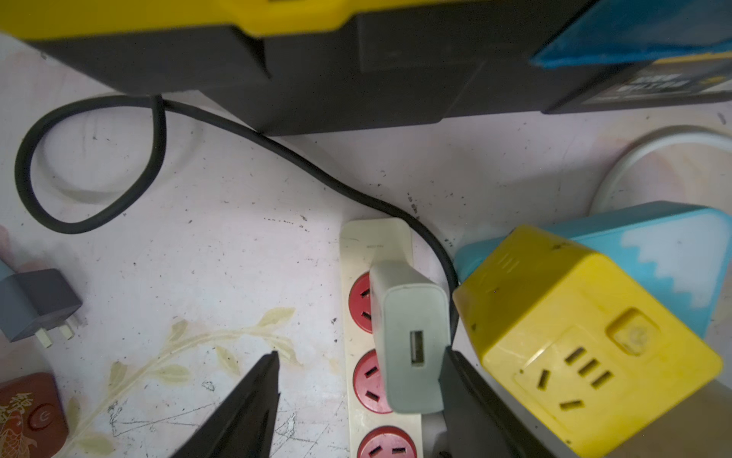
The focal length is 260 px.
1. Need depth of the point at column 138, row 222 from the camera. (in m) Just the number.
0.192
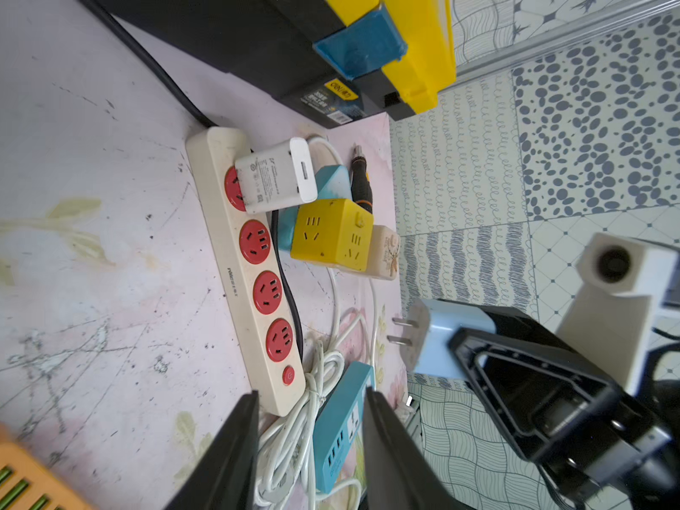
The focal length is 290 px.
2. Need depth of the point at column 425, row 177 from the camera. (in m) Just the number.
0.753
